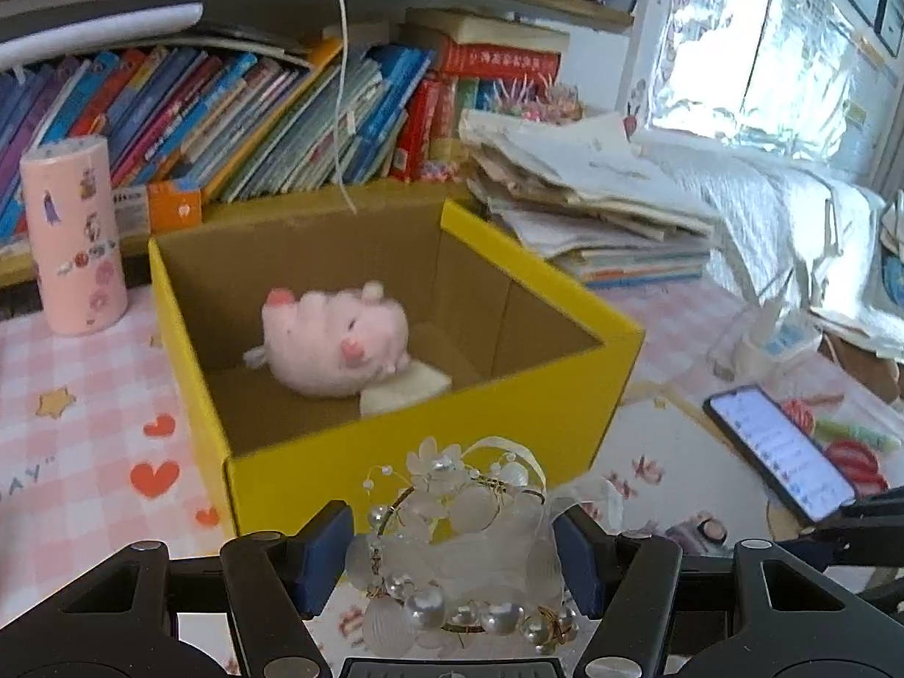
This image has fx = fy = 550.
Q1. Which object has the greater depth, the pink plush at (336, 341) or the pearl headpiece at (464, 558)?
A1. Probably the pink plush.

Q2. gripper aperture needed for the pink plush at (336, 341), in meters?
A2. I'd put it at 0.068 meters.

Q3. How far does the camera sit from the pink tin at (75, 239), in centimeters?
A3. The camera is 36.5 centimeters from the pink tin at (75, 239).

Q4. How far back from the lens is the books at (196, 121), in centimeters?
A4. Roughly 50.7 centimeters from the viewpoint.

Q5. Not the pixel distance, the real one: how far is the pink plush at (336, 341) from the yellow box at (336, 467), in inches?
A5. That's roughly 5.3 inches.

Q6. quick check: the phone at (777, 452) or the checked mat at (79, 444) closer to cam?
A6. The checked mat, I think.

